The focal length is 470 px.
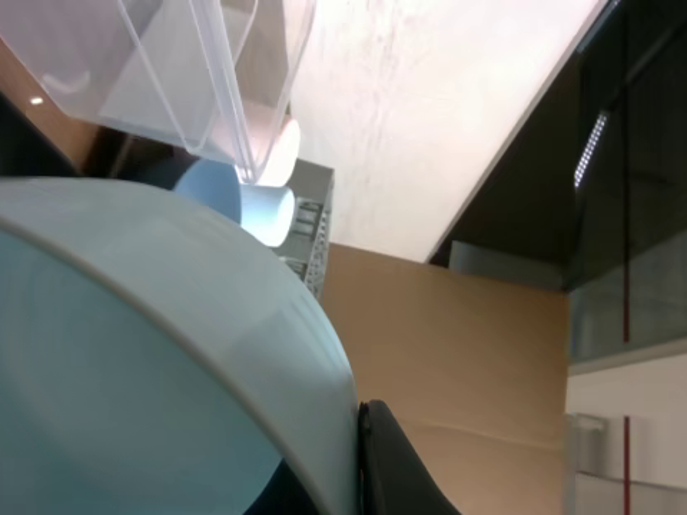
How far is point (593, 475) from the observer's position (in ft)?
9.270

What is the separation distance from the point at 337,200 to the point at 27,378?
0.928 m

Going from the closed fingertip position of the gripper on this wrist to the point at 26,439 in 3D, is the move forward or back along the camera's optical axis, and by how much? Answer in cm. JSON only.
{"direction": "forward", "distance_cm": 3.5}

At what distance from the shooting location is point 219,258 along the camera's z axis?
0.083 meters

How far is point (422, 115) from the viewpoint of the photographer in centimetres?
71.8

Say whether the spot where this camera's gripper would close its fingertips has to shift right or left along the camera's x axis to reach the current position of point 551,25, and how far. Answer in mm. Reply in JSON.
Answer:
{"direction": "right", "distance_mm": 242}

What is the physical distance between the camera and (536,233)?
117.8 cm

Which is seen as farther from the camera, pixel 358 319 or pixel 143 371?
pixel 358 319

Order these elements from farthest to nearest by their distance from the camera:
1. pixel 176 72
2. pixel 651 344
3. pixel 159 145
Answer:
1. pixel 651 344
2. pixel 159 145
3. pixel 176 72

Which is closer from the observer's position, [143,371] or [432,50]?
[143,371]

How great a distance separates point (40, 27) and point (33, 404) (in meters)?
0.132

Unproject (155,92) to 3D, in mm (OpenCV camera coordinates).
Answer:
(-73, -64, 181)

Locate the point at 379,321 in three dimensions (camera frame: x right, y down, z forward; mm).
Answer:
(95, 166, 1214)

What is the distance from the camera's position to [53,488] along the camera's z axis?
132mm

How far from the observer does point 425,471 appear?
0.217 ft

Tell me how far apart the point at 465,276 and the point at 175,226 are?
1246 millimetres

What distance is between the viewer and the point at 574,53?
0.568 meters

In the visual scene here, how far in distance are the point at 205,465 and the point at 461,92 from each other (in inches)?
25.23

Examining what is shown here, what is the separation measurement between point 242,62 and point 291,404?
234 mm

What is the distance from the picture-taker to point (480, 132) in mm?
738

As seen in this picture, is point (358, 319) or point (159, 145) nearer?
point (159, 145)

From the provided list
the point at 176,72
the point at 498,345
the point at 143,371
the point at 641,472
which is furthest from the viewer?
the point at 641,472

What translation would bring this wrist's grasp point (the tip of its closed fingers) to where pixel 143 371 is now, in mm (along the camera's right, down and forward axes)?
(-53, -4, 28)

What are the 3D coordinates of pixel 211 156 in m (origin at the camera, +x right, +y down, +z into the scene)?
(-0.062, -0.047, 0.219)

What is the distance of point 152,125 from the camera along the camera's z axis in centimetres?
21.0

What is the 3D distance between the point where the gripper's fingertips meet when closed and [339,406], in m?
0.014
